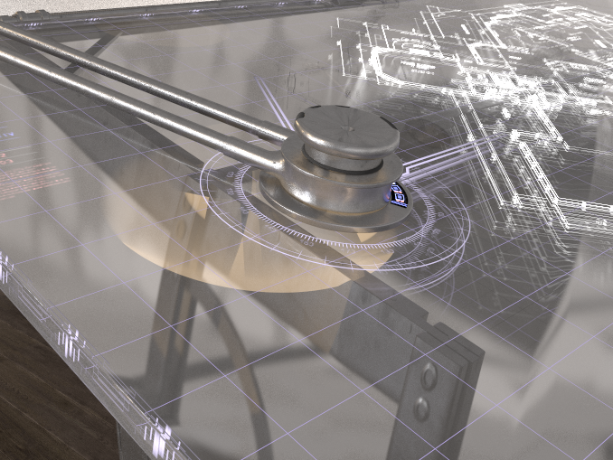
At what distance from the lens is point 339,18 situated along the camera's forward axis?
1.29 meters

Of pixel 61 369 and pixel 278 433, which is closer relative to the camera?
pixel 278 433

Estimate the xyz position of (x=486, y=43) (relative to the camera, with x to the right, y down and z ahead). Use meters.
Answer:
(0.29, -0.30, 1.29)

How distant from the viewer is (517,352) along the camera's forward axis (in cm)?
57

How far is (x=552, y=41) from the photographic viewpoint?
1379mm

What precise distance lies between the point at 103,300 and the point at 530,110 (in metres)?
0.68

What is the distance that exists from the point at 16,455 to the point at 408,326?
1.42 m

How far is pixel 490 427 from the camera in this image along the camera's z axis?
19.6 inches

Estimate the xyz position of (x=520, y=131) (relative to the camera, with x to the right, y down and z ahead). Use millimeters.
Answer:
(252, -117, 955)

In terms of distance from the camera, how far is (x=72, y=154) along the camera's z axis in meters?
0.71

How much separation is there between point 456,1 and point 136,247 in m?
1.13

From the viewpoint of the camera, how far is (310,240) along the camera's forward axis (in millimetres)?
651

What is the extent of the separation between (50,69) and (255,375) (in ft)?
1.55

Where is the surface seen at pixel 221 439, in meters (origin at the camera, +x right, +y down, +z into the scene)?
(-0.05, 0.11, 0.45)

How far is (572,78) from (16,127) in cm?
82

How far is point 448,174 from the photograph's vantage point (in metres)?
0.81

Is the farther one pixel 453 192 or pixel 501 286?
pixel 453 192

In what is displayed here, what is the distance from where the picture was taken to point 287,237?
25.6 inches

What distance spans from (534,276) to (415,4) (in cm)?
92

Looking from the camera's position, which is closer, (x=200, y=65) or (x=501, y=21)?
(x=200, y=65)

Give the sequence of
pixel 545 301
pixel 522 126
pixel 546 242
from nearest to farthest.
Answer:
pixel 545 301 → pixel 546 242 → pixel 522 126

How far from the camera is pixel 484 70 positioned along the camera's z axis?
1.16 meters

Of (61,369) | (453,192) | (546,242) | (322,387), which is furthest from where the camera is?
(61,369)
